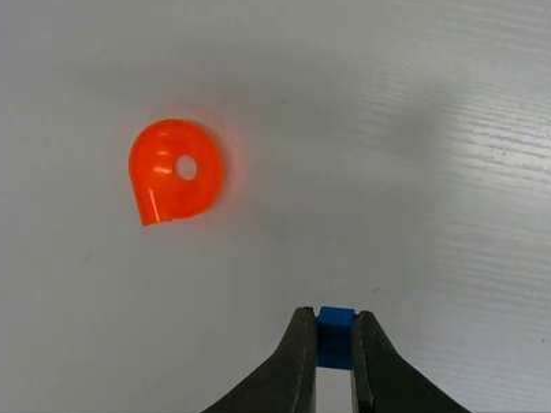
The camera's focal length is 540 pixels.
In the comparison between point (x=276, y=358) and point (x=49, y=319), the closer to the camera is point (x=276, y=358).
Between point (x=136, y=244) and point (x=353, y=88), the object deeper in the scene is point (x=136, y=244).
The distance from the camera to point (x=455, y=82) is 10 inches.
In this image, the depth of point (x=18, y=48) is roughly 12 inches.
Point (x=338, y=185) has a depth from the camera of 10 inches.
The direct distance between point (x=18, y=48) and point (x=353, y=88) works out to 7 inches.
